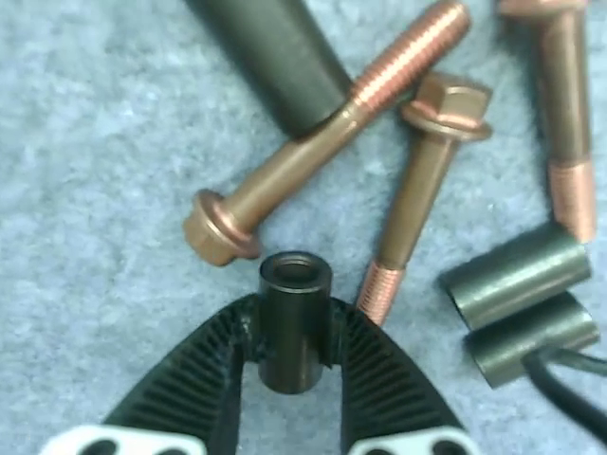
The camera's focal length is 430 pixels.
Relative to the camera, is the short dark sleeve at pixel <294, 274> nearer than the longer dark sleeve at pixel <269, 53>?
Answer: no
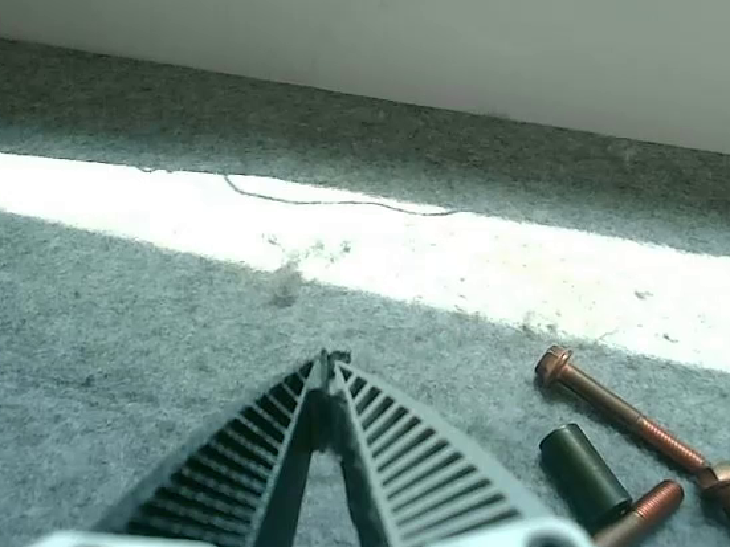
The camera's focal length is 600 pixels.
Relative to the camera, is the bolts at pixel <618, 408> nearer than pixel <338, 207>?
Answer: yes
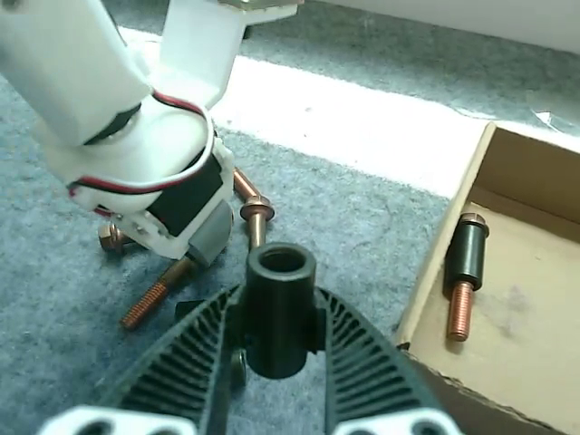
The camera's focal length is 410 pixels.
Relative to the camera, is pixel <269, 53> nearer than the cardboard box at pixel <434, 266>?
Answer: no
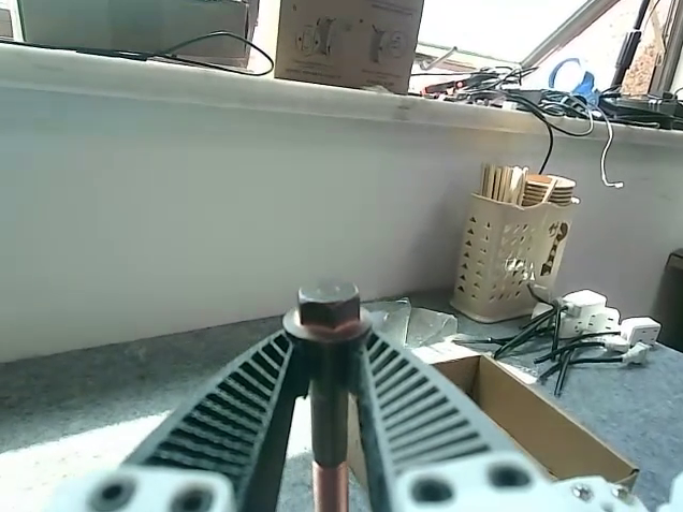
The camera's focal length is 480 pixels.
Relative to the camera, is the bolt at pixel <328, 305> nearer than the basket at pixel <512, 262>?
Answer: yes
